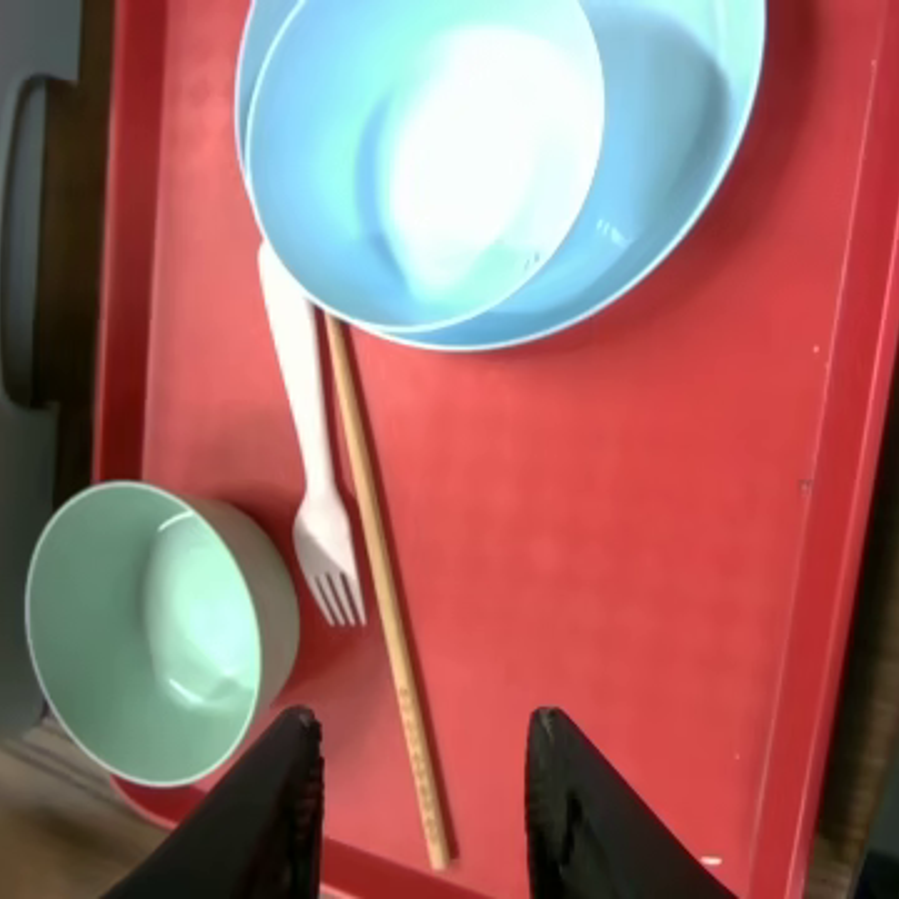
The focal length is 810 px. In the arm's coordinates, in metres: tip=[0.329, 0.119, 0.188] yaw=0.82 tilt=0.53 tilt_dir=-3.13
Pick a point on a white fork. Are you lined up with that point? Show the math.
White fork: at (325, 558)
Going straight down, the gripper lands at: (643, 523)
Error right in the image ~ -0.119 m
Error up in the image ~ -0.019 m
Image right, in the arm's axes = (cos(yaw), sin(yaw)) = (cos(0.82), sin(0.82)) = (0.682, 0.731)
Image up, in the arm's axes = (-sin(yaw), cos(yaw)) = (-0.731, 0.682)
Move = error right * image right + error up * image up = -0.119 * (0.682, 0.731) + (-0.019) * (-0.731, 0.682) = (-0.067, -0.100) m
New position = tip + move = (0.329, 0.119) + (-0.067, -0.100) = (0.262, 0.019) m
Length of the move = sqrt((-0.067)**2 + (-0.100)**2) = 0.120 m
Lined up (within 0.02 m)? 0.120 >= 0.02, so no
